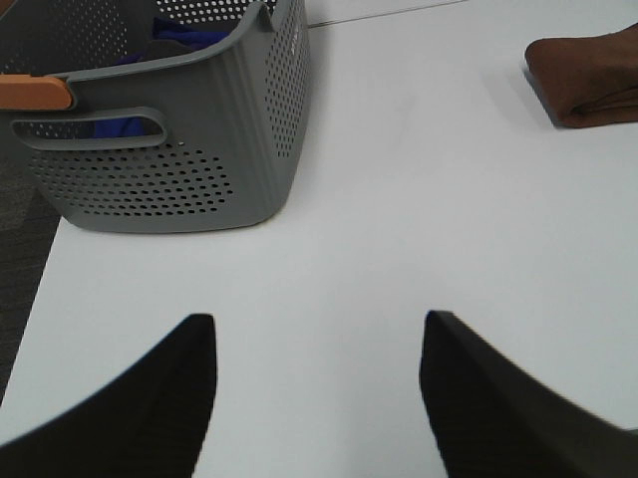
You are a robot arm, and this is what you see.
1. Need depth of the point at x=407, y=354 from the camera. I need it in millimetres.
~377 millimetres
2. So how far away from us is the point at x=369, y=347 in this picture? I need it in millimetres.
~384 millimetres
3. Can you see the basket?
yes
